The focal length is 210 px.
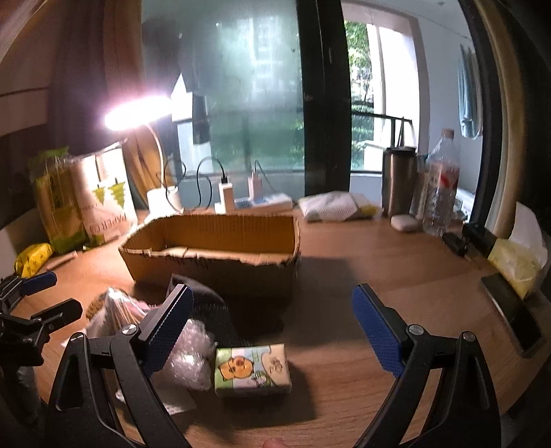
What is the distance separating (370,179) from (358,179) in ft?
0.397

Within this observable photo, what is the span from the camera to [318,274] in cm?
29.8

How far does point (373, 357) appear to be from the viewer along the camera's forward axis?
0.165 m

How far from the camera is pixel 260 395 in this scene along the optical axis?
0.136 meters

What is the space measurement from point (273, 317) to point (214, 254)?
169 millimetres

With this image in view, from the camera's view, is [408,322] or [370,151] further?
[370,151]

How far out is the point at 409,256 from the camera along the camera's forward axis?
30.8cm

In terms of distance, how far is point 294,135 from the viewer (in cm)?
60.5

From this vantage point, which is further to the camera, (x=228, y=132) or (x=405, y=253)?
(x=228, y=132)

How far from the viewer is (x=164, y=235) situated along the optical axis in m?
0.370

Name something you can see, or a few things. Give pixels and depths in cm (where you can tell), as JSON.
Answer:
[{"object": "tissue box", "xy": [516, 262]}, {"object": "low cardboard box", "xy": [213, 262], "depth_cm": 22.4}, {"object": "cartoon", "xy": [248, 370], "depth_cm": 14.7}, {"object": "water bottle", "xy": [442, 186]}, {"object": "phone", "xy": [513, 310]}, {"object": "steel tumbler", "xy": [399, 179], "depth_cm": 40.3}]

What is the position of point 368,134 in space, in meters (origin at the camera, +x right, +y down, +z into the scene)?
(1.143, -1.072, 2.175)

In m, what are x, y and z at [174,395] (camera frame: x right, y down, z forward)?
(-0.092, 0.159, 0.134)

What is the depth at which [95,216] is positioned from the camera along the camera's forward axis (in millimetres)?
356

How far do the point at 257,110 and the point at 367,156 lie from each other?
6.878ft

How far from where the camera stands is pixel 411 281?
0.254 metres

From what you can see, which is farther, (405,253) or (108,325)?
(405,253)

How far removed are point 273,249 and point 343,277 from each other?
0.402 feet
